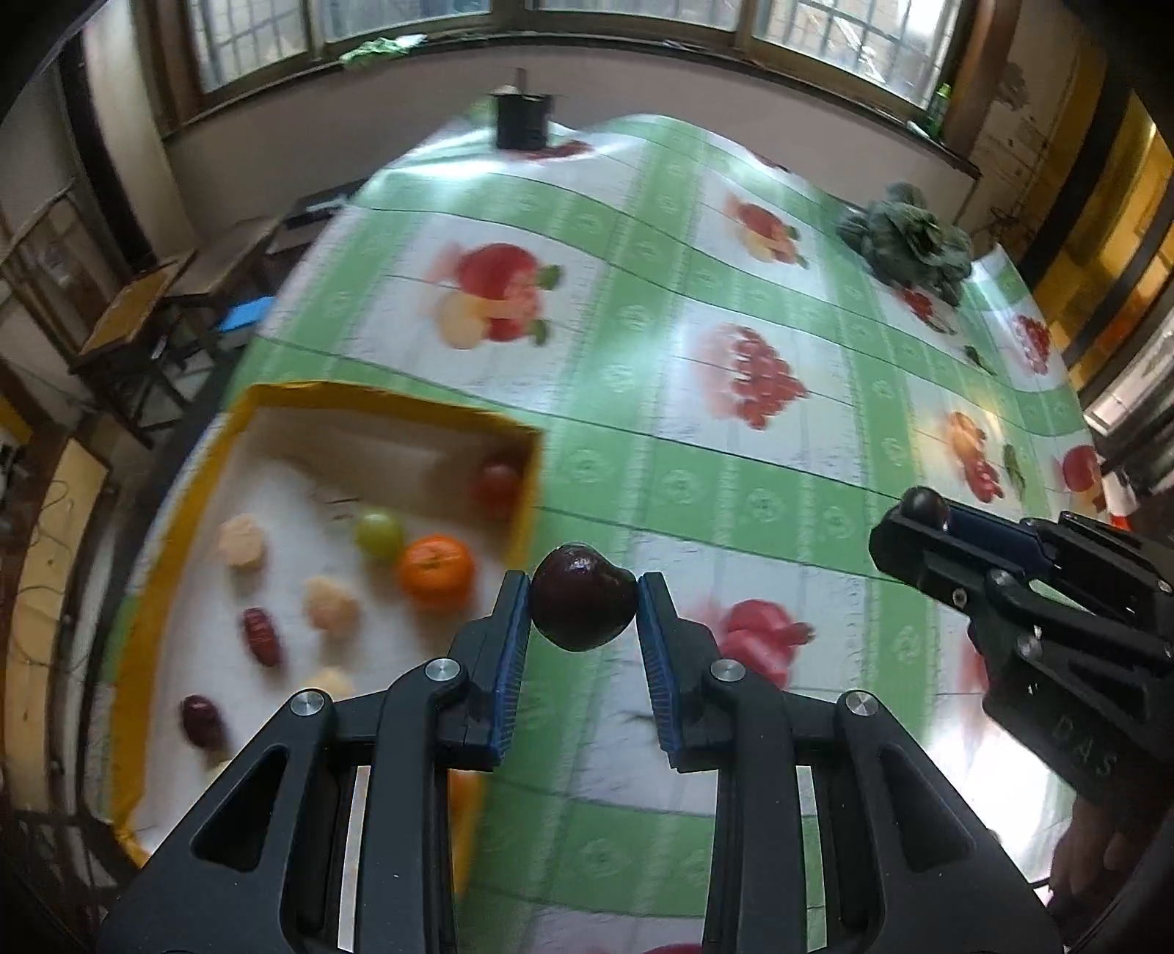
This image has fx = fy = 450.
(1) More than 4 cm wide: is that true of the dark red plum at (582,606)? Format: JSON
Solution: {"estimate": false}
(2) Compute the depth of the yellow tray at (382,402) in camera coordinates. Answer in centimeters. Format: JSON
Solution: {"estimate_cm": 20.6}
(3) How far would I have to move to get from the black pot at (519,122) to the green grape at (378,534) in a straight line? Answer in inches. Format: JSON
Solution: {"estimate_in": 15.0}
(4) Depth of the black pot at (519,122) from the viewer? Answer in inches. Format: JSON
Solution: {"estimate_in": 12.6}
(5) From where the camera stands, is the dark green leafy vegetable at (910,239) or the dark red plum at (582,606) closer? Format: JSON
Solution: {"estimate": "dark red plum"}
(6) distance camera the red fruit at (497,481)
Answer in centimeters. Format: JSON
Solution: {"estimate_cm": 20.7}
